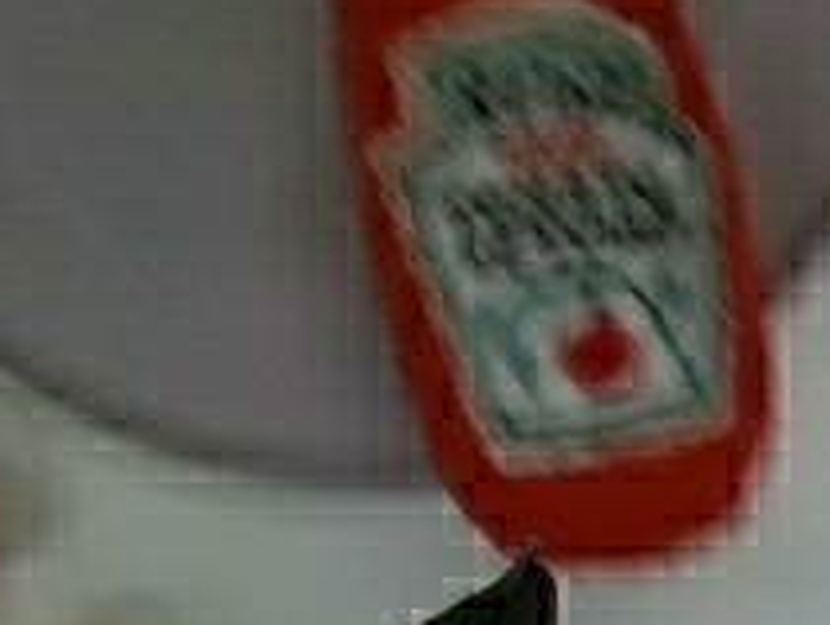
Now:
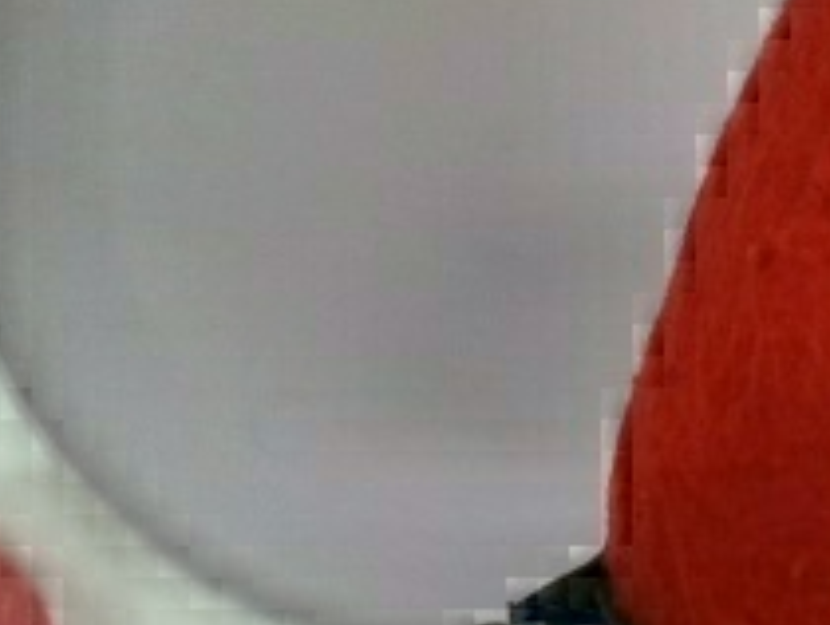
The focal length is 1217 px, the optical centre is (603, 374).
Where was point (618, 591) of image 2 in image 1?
on the gripper
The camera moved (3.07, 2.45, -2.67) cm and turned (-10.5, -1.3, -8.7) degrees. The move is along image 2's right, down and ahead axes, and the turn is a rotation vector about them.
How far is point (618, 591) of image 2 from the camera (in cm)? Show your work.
Match in image 1: it moves with the camera, so can't triangulate
Depth ≈ 13.2 cm
